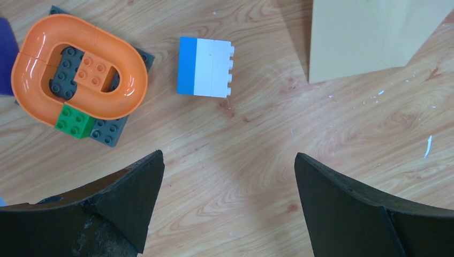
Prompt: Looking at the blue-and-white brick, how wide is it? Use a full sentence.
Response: To fit around the blue-and-white brick, the fingers should spread 5.9 cm.

